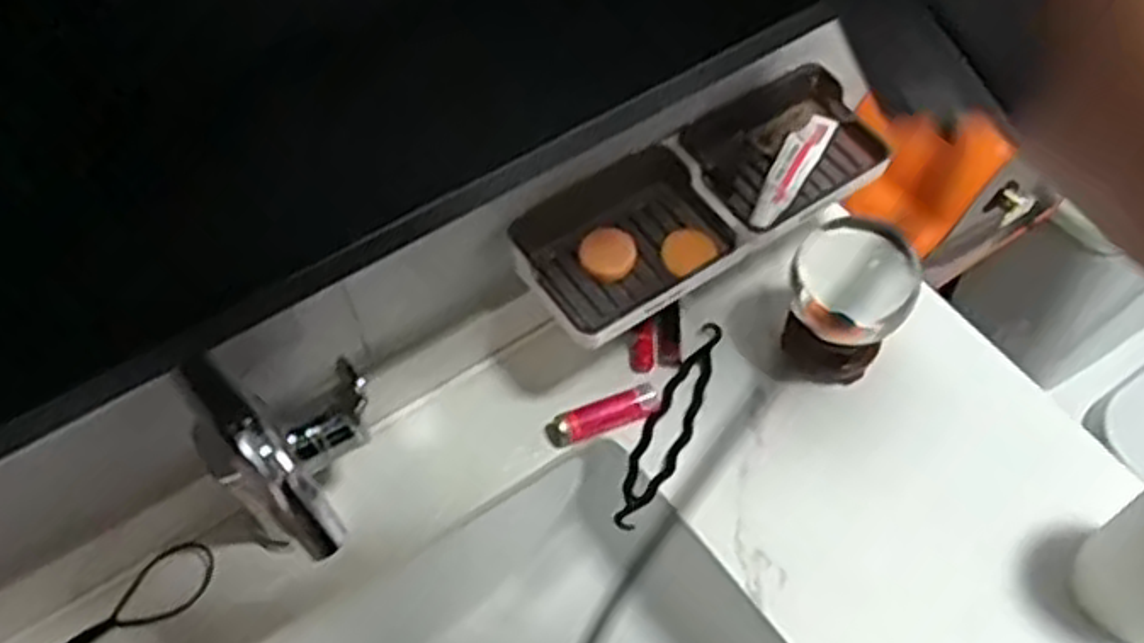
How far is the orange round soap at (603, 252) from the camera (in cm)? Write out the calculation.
Opposite edges: (577, 255), (638, 255)
True span ≈ 4.3 cm
Span in the image = 638 − 577 = 61 px
Focal length ≈ 1010 px
Depth = focal length × true span / span in the image = 1010 × 4.3 / 61 = 71.2 cm
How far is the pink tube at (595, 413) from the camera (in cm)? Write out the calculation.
Opposite edges: (546, 438), (659, 396)
True span ≈ 8.8 cm
Span in the image = √((659 − 546)² + (438 − 396)²) = 121 px
Depth = focal length × true span / span in the image = 1010 × 8.8 / 121 = 73.5 cm
